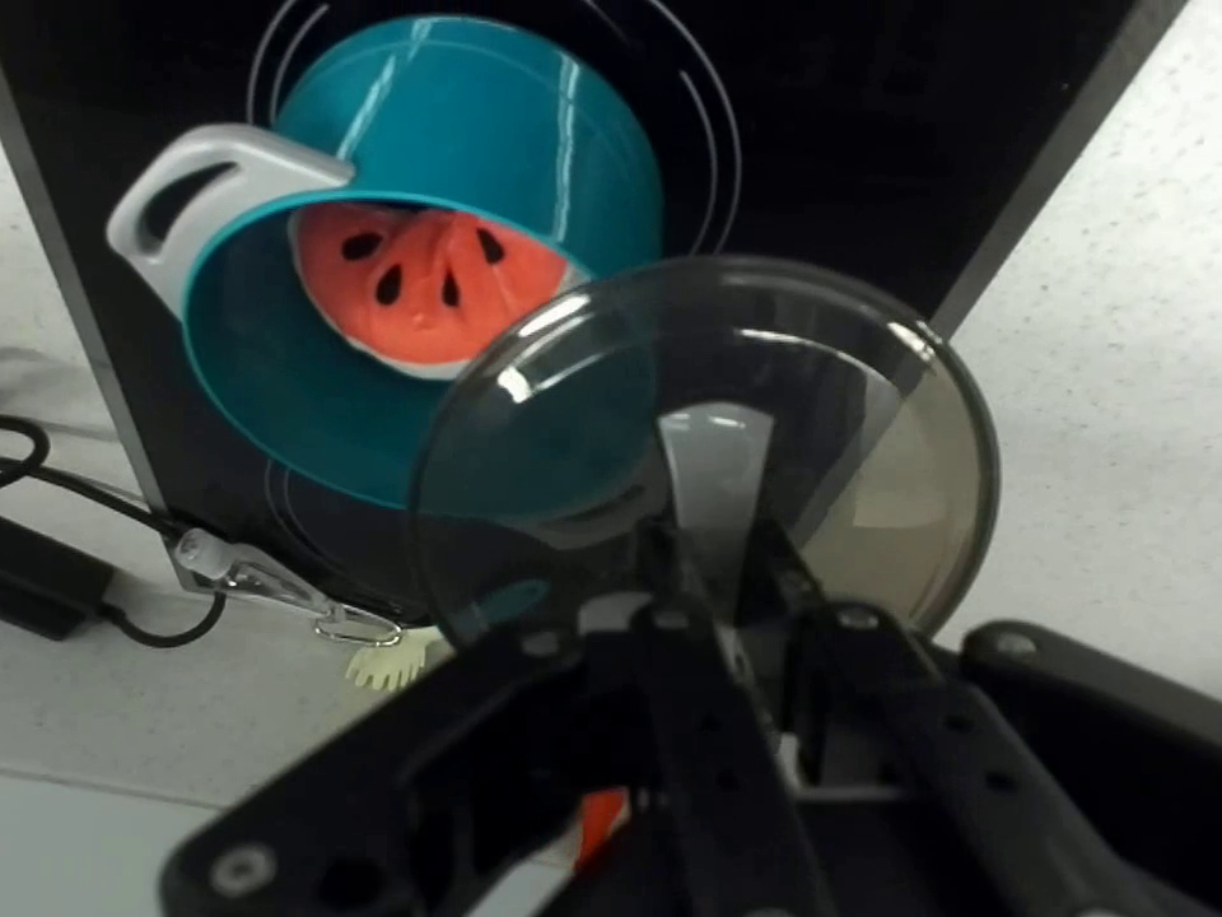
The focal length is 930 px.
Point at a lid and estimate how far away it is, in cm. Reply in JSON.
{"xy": [724, 392], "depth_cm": 16.3}
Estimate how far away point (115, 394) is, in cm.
38.2
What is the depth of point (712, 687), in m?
0.105
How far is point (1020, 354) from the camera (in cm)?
30.2
